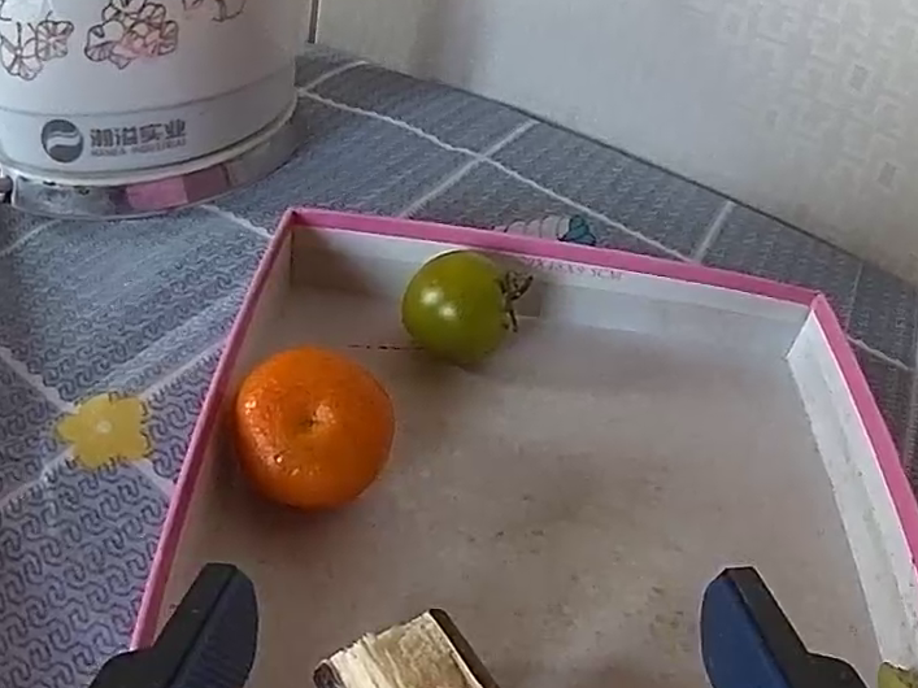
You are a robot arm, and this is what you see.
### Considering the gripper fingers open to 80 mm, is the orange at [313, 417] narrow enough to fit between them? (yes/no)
yes

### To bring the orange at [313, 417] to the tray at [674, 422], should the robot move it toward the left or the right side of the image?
right

